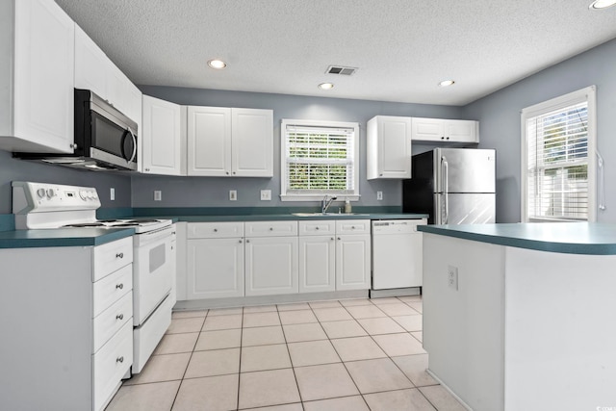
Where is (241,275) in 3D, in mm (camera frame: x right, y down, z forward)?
(-674, 708, 3064)

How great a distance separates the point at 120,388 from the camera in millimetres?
1764

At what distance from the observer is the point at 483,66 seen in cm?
300

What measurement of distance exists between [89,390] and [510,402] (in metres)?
1.85

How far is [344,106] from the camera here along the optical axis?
392 cm

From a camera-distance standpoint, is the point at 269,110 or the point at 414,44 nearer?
the point at 414,44

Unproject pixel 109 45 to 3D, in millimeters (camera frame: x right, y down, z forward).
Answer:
(-1675, -1347, 2564)

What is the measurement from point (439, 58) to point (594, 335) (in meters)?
2.44

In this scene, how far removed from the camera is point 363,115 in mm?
3982

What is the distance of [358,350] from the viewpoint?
7.11 ft

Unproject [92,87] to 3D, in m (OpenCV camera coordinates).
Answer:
(-1.43, -0.78, 2.02)

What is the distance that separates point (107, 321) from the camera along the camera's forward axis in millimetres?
1504

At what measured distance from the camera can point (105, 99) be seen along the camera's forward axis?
220 cm

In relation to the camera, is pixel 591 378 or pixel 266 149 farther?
pixel 266 149

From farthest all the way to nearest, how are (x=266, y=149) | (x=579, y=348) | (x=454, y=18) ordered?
(x=266, y=149) > (x=454, y=18) > (x=579, y=348)

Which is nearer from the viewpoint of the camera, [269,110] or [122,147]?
[122,147]

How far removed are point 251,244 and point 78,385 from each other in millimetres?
1827

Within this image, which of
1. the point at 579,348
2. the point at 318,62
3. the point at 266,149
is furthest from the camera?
the point at 266,149

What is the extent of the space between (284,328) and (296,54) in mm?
2407

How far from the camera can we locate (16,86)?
136cm

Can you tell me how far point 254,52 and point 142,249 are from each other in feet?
6.22

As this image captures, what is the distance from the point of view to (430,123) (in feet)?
12.6

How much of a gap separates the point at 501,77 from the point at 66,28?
378 centimetres
